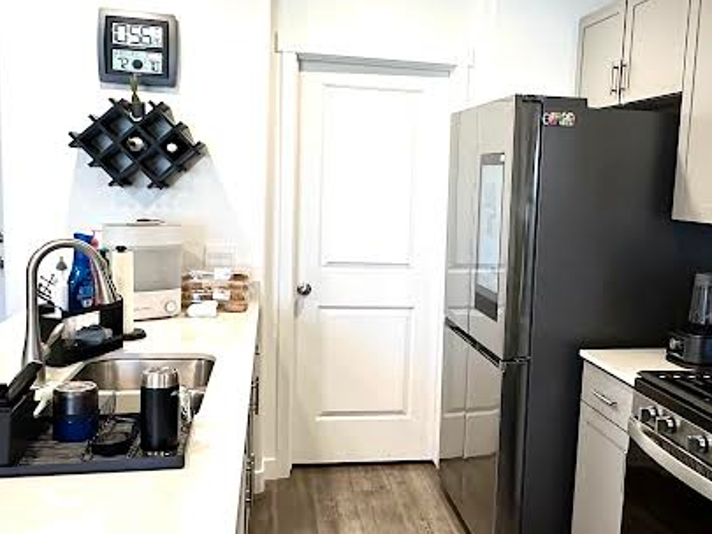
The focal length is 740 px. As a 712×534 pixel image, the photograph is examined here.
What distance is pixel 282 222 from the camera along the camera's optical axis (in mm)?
3622

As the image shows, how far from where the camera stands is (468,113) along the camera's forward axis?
3147 millimetres

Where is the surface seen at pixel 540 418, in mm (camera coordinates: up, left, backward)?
(-559, -691, -2651)

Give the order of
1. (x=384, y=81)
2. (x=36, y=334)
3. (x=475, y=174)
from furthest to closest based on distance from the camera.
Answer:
(x=384, y=81)
(x=475, y=174)
(x=36, y=334)

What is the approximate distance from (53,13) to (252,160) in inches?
37.6

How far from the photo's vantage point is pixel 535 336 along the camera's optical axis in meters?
2.60

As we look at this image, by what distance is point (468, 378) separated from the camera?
122 inches

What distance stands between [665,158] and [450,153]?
1.17 m

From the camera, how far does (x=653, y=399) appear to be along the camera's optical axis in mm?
2001

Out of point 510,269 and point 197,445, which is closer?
point 197,445

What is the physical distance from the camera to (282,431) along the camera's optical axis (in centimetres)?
371

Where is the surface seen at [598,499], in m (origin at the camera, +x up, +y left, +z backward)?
(-0.81, -0.85, -2.48)

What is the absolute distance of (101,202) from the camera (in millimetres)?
3290

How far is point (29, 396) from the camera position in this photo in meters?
1.63

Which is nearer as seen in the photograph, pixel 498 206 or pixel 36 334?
pixel 36 334

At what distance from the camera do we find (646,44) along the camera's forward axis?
279 centimetres

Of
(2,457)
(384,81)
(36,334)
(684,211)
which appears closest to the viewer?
(2,457)

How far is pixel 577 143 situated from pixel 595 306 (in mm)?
592

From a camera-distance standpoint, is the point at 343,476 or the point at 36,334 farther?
the point at 343,476

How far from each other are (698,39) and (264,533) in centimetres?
254

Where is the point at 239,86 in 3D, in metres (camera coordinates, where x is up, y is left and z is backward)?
(0.78, 0.47, -3.31)

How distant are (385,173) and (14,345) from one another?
1888mm

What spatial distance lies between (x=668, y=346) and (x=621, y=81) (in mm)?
1163
